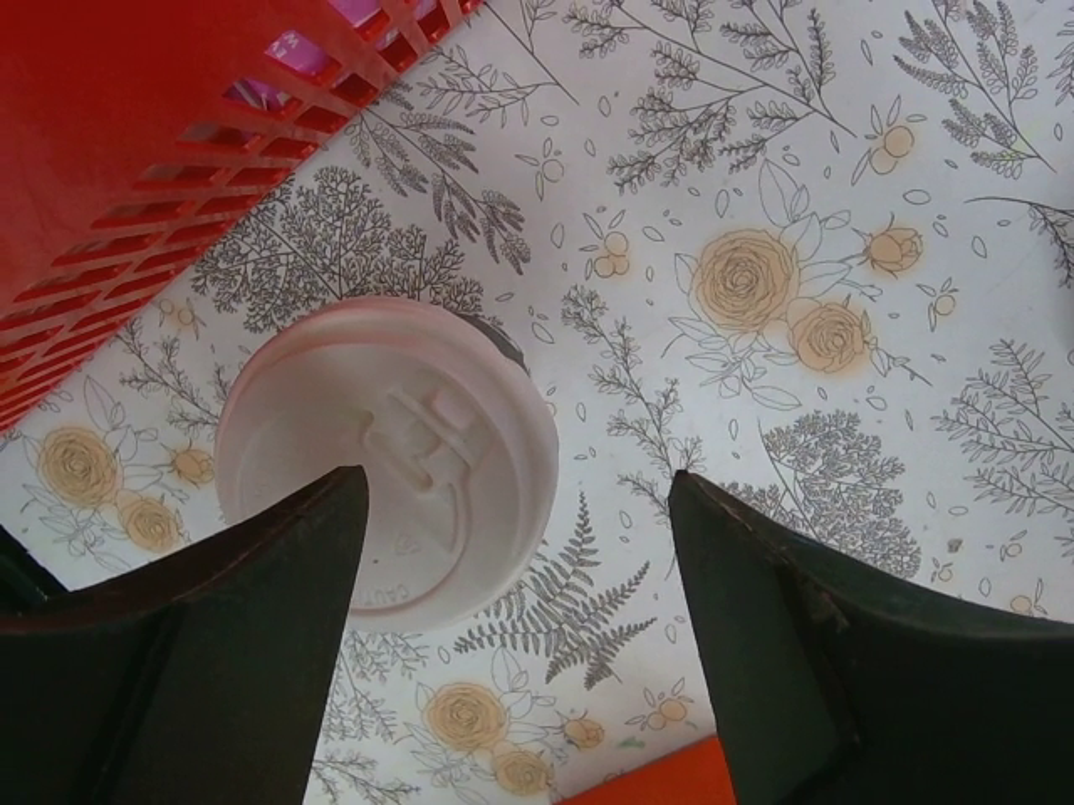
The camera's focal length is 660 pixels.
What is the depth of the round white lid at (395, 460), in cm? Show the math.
True size ≈ 8.4 cm
Endpoints: (259, 351), (526, 565)
Size in the image = √((526 − 259)² + (565 − 351)²) = 342 px
Distance from the camera = focal length × true size ÷ size in the image = 660 × 8.4 ÷ 342 = 16.2 cm
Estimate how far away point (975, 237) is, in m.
0.24
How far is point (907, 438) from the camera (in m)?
0.26
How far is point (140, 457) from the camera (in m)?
0.29
